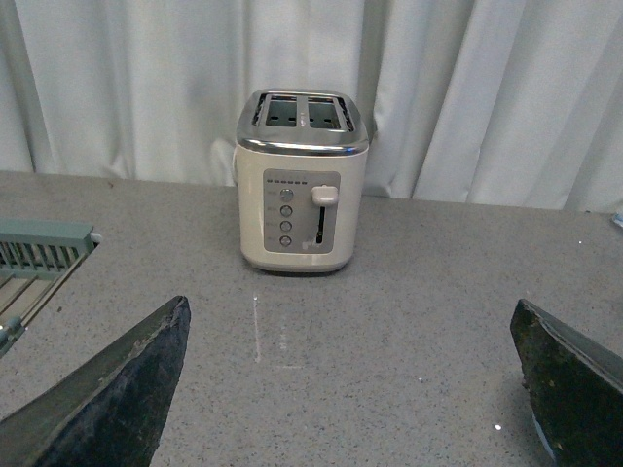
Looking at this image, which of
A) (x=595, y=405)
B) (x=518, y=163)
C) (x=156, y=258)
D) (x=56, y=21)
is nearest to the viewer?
(x=595, y=405)

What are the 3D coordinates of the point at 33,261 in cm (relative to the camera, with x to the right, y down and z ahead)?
(-42.5, 3.4, 58.9)

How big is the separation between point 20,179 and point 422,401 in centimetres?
77.9

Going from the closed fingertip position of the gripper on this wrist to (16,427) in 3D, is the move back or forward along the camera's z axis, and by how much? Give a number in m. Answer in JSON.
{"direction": "back", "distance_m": 0.043}

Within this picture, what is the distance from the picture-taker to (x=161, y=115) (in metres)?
0.662

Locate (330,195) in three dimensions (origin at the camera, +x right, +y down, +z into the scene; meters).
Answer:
(0.021, -0.048, 0.421)

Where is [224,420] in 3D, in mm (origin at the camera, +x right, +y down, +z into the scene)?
(-76, 159, 338)

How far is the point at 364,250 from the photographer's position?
57.5cm

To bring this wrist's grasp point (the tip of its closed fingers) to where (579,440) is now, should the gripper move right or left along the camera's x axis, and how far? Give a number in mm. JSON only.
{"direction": "right", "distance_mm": 43}

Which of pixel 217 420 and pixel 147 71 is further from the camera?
pixel 147 71

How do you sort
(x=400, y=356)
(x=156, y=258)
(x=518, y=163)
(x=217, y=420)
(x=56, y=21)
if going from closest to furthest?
(x=217, y=420) → (x=400, y=356) → (x=156, y=258) → (x=56, y=21) → (x=518, y=163)

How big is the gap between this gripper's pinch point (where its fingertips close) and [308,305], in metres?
0.371

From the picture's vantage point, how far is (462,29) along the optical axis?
1.870 feet

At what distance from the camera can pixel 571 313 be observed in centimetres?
48.4

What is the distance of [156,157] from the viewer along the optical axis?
703mm

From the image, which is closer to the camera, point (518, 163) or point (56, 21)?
point (56, 21)

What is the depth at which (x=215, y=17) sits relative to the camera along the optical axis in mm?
585

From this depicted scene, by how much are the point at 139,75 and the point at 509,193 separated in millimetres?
671

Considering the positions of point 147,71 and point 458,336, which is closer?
point 458,336

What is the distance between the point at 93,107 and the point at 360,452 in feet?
2.185

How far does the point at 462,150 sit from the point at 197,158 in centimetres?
46.7

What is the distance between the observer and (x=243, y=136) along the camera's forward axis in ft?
1.376

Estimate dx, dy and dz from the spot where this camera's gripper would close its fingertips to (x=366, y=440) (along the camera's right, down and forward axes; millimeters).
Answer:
(37, 153, 227)

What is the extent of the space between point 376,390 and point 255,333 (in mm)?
141

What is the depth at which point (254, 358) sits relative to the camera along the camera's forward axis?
0.397 metres

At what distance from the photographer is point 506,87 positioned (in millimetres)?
614

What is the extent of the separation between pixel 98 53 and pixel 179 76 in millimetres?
136
